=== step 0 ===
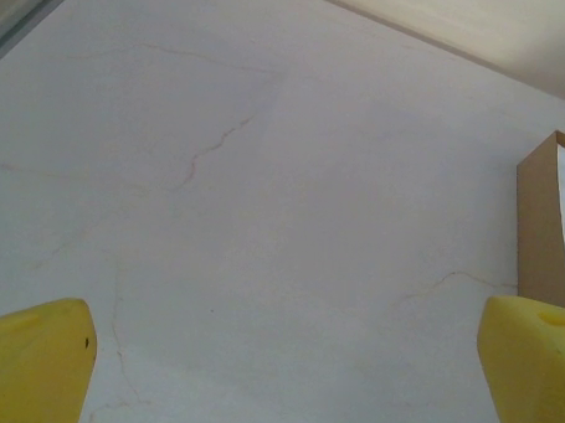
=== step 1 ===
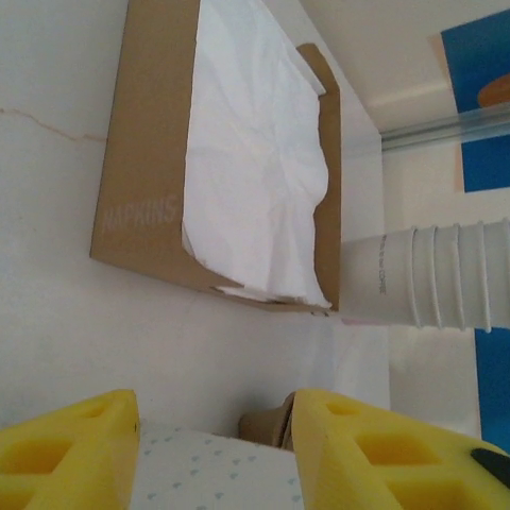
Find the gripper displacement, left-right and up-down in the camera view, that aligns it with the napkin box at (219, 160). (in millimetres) Move 3 millimetres right and 19 millimetres up.
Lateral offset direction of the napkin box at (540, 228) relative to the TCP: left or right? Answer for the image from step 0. Right.
